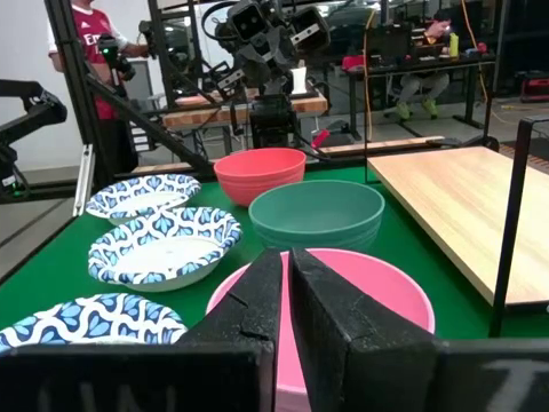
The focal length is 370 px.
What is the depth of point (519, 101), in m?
4.30
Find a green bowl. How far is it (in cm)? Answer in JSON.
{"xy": [319, 213], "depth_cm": 48.9}
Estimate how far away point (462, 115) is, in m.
4.39
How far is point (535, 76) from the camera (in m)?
4.11
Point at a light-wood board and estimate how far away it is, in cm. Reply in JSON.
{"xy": [448, 183], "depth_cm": 48.8}
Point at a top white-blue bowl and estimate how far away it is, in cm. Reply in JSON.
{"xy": [144, 195], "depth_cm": 68.4}
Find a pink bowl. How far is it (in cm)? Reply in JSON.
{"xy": [246, 181], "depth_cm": 54.7}
